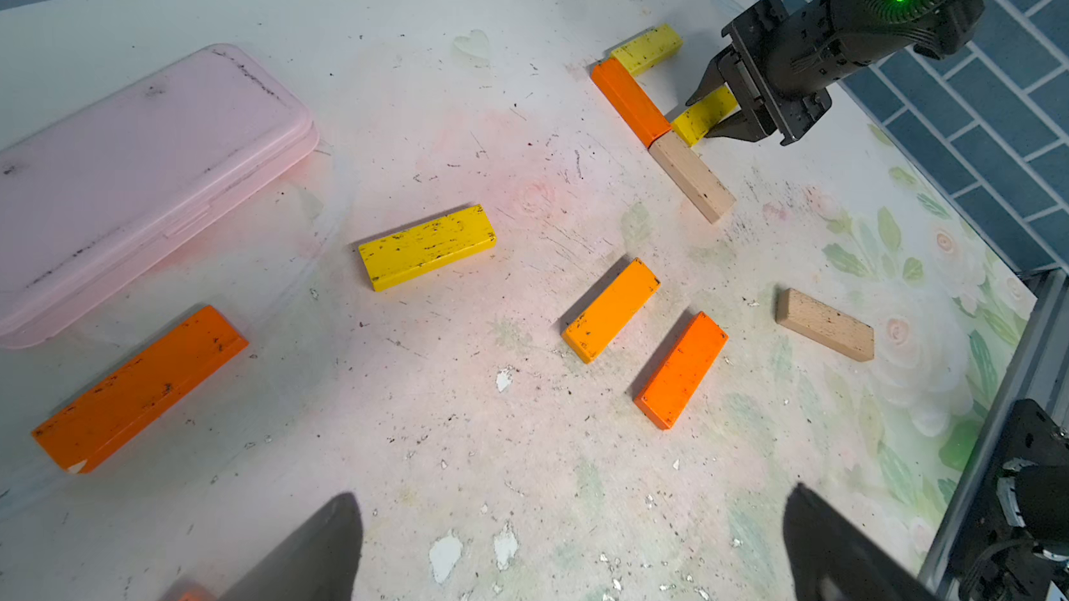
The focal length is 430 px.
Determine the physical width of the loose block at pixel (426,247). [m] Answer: 0.032 m.
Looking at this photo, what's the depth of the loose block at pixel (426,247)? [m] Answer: 0.299 m.
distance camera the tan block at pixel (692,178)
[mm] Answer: 385 mm.
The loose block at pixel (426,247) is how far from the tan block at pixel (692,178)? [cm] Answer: 23.3 cm.
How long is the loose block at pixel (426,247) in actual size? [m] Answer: 0.087 m.
